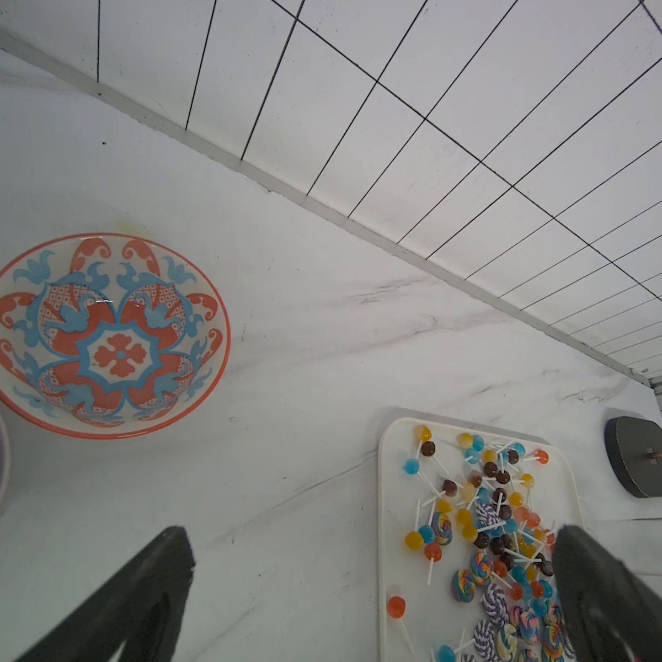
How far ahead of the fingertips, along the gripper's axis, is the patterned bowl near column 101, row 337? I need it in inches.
6.0
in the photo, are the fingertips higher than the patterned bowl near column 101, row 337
no
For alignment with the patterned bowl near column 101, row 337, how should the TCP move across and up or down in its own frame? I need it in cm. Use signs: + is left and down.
[17.1, 2.3]
